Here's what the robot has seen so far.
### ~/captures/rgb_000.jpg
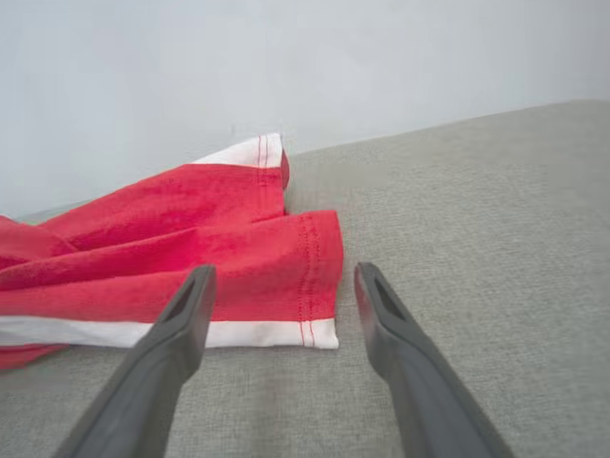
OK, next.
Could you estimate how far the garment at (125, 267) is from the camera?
From where the picture was taken, the garment at (125, 267) is about 20.6 centimetres away.
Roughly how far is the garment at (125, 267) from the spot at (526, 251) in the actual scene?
The Euclidean distance from the garment at (125, 267) to the spot at (526, 251) measures 23.5 centimetres.
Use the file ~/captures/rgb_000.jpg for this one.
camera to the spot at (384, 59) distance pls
The spot at (384, 59) appears at a camera distance of 50.3 centimetres.
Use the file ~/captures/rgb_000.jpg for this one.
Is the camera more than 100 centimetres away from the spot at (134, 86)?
no
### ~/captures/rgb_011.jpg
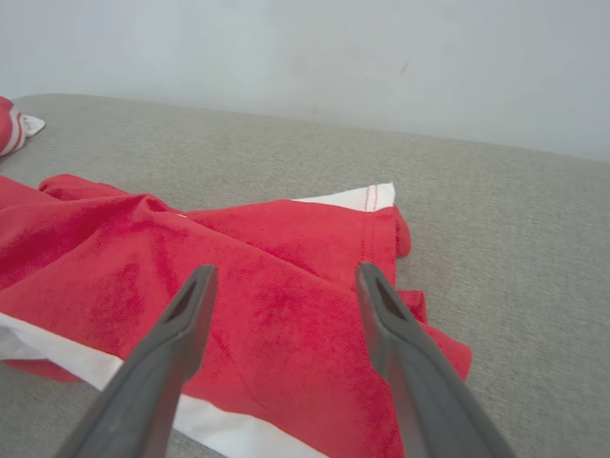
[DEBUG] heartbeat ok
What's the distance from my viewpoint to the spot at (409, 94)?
The camera is separated from the spot at (409, 94) by 46.4 centimetres.
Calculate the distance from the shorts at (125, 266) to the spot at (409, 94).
The 3D distance between the shorts at (125, 266) and the spot at (409, 94) comes to 40.9 centimetres.
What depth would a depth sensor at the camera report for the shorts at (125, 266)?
The distance from the camera to the shorts at (125, 266) comes out to 18.3 centimetres.
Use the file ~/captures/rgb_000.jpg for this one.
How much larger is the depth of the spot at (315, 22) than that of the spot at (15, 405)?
Seen from the camera, the spot at (315, 22) lies further off than the spot at (15, 405) by about 30.9 centimetres.
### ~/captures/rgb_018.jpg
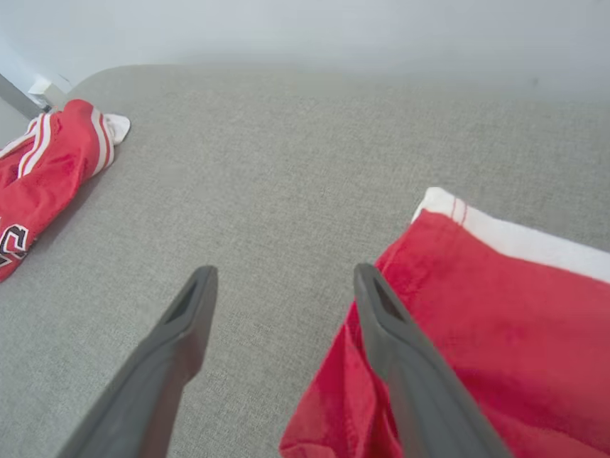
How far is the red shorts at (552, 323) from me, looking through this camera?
In this image, the depth of the red shorts at (552, 323) is roughly 17.5 centimetres.
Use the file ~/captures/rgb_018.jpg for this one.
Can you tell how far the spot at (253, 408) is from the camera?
The camera is separated from the spot at (253, 408) by 18.3 centimetres.
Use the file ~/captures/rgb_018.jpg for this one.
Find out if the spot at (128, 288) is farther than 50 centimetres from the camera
no
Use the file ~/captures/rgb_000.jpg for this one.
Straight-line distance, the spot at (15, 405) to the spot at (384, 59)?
The distance from the spot at (15, 405) to the spot at (384, 59) is 53.6 centimetres.
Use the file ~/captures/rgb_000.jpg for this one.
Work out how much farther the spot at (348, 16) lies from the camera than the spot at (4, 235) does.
The range offset of the spot at (348, 16) beyond the spot at (4, 235) is 28.1 centimetres.
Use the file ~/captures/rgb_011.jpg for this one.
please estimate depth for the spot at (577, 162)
The spot at (577, 162) has a depth from the camera of 29.7 centimetres.
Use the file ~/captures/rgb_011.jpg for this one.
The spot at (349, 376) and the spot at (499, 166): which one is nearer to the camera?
The spot at (349, 376) and the spot at (499, 166) differ in depth, and the closer of them is the spot at (349, 376).
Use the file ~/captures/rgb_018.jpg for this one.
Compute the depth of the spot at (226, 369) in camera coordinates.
From the lens, the spot at (226, 369) is about 19.8 centimetres away.
